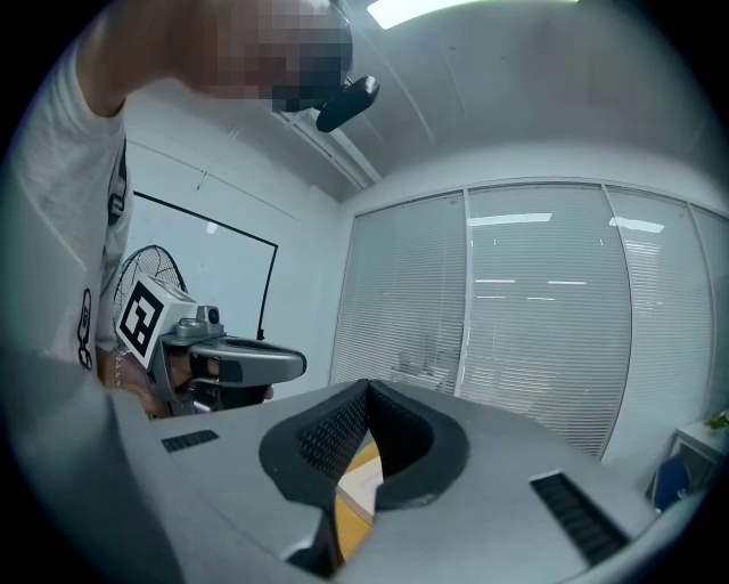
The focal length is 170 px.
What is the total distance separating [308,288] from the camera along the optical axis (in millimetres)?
1645

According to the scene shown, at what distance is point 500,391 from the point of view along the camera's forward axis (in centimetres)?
76.6

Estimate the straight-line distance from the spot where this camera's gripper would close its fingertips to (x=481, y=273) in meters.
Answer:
1.189

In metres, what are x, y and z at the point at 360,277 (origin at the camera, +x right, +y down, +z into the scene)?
(-0.036, -0.122, 1.556)

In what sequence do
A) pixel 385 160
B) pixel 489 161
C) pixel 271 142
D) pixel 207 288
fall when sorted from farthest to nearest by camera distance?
pixel 385 160
pixel 271 142
pixel 489 161
pixel 207 288

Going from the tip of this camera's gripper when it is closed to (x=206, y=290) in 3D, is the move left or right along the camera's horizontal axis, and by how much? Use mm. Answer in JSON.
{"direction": "left", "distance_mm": 1054}

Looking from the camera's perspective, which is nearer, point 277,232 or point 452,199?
point 452,199

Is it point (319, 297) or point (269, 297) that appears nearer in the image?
point (269, 297)

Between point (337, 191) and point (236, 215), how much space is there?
1283mm

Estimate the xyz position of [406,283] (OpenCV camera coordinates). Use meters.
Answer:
(0.318, -0.059, 1.290)

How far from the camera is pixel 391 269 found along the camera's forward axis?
1.389 m

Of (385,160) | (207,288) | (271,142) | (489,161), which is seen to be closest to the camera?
(207,288)

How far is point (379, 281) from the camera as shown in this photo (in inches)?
56.16

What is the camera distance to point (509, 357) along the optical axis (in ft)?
2.595

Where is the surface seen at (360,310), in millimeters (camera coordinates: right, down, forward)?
(-34, 170, 1469)

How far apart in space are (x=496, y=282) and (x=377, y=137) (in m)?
2.015

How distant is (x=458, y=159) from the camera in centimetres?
124.4

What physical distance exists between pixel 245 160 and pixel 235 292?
123.3 centimetres

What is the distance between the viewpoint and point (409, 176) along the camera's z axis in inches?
59.52

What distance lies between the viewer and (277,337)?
1358 mm

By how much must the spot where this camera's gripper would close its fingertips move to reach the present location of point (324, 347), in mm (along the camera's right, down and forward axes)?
(-385, 492, 1492)

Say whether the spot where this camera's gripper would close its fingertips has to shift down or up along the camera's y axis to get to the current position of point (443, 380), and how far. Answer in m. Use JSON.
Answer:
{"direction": "down", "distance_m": 0.518}

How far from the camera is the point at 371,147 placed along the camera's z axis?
1785 millimetres

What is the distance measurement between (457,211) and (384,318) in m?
1.017

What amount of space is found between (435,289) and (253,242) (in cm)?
137.6

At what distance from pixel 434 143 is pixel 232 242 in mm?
2118

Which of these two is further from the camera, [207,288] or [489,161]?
[489,161]
